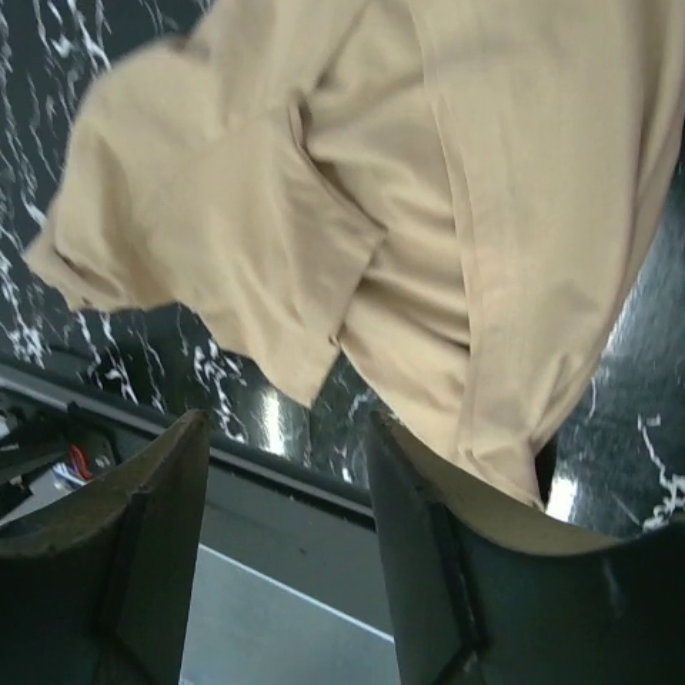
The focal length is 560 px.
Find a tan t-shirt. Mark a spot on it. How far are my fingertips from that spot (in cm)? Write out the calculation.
Where the fingertips would meet: pixel (285, 421), depth ≈ 14.9 cm
Tan t-shirt: pixel (430, 214), depth ≈ 30.3 cm
Forward = object depth − fingertip depth = 30.3 − 14.9 = 15.4 cm
Right of the fingertips ≈ 7.6 cm
Down from the fingertips ≈ -9.2 cm
Distance = √(forward² + right² + down²) = √(15.4² + 7.6² + (-9.2)²) = 19.5 cm
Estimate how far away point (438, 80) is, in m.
0.272
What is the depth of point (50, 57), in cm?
39.5
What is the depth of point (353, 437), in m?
0.413
